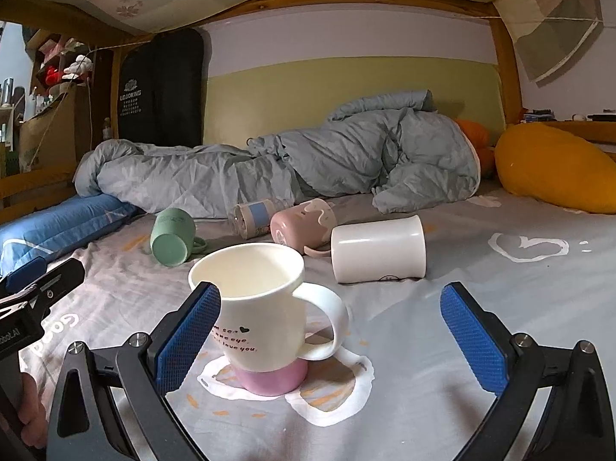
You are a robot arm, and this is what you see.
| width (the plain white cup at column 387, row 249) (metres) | 0.071 |
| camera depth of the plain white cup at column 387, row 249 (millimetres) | 298 |
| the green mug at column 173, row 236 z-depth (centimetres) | 39.4 |
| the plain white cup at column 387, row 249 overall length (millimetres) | 110 |
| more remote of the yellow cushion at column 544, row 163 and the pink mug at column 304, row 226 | yellow cushion |
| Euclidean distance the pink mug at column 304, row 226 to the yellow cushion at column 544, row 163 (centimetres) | 64.4 |
